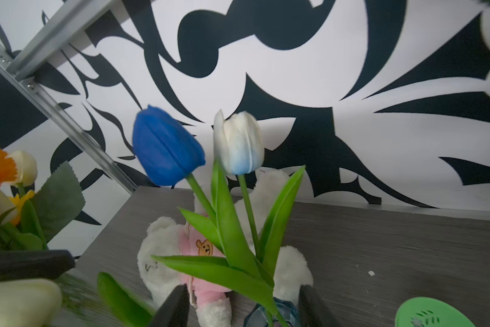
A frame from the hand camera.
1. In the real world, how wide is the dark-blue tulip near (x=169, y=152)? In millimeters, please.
29 mm.
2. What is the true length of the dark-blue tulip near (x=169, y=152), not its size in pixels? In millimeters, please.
40 mm.
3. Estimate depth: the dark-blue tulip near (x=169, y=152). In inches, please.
4.2 in.
